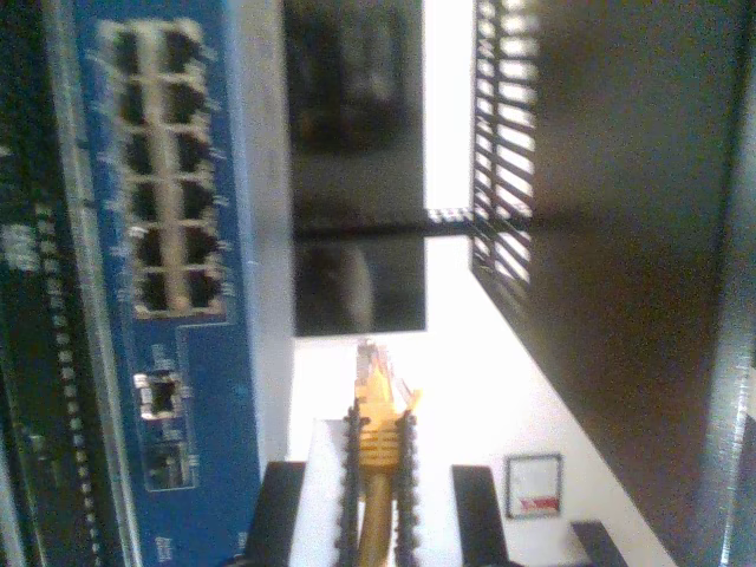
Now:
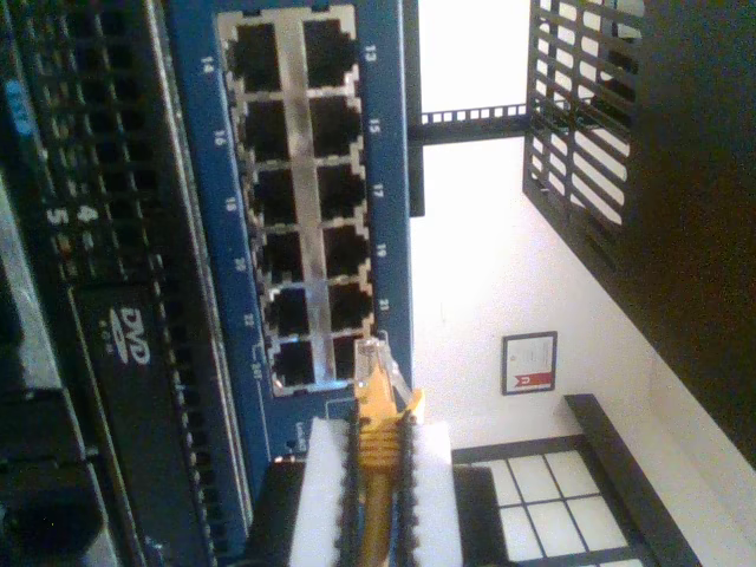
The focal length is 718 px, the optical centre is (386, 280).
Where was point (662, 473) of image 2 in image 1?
out of view
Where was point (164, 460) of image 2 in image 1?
[40, 357]
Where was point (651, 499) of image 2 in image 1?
out of view
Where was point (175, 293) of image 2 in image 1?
[51, 214]
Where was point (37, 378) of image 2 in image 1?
out of view
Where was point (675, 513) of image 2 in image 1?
out of view
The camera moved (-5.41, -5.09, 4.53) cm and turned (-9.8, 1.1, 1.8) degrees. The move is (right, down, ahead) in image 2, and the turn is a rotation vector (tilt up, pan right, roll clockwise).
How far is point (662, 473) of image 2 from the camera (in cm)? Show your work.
In image 1: out of view, so can't triangulate
Depth ≈ 376.0 cm
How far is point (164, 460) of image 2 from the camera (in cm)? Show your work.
In image 1: (40, 357)
Lens distortion: small
Corrected for the turn = (40, 357) rotated by (9.8, -1.1, -1.8) degrees = (25, 245)
Disparity in y = 245 - 460 = -215 px
Pixels from centre = 245 - 280 = -35 px
Depth = (focal length × move down - pixels from centre × move ahead) / disparity = (718 × (-5.09) - (-35) × 4.53) / (-215) = (-3654.62 - (-158.55)) / (-215) = -3496.07 / (-215) = 16.3 cm
